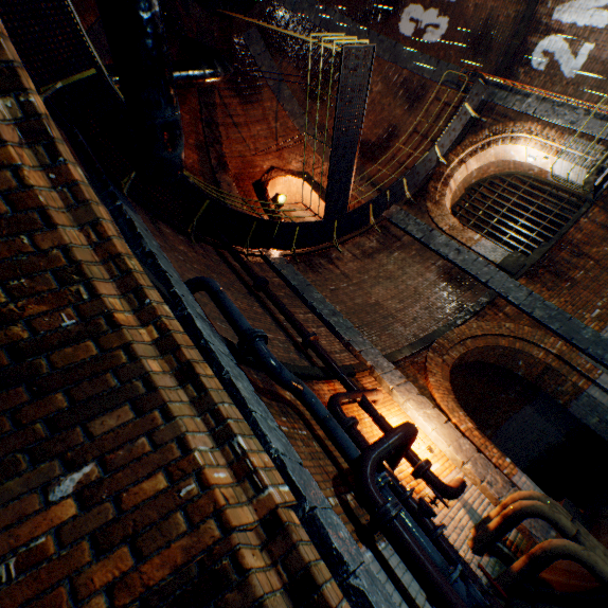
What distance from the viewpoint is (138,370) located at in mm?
1563

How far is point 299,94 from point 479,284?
421 inches

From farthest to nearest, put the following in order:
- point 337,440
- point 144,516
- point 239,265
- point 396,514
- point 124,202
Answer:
point 239,265, point 124,202, point 337,440, point 396,514, point 144,516

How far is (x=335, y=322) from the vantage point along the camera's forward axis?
858 cm

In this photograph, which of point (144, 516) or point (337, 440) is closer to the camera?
point (144, 516)

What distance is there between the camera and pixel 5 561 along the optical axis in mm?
1168

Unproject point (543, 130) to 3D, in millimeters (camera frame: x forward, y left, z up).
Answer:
(10918, -7826, 5628)

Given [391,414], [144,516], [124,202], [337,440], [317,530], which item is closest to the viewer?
[144,516]

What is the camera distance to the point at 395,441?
3.71 metres

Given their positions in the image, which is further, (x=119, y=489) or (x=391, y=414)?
(x=391, y=414)

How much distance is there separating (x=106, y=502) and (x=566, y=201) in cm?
1756

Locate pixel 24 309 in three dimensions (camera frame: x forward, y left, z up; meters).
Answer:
(1.44, 1.16, -0.03)

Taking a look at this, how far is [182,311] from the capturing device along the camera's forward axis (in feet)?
10.4

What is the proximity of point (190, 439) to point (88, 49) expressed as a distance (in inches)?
278

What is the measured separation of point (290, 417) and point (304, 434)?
276mm

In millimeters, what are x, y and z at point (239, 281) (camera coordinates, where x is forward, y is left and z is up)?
(8301, 1549, 539)

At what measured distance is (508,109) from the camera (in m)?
11.7

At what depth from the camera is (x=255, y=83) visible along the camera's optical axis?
45.7ft

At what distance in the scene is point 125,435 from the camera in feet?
4.75

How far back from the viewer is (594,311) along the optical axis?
30.1 feet

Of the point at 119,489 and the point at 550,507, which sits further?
the point at 550,507

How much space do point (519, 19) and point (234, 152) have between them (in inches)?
417

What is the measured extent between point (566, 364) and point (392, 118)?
1130 cm
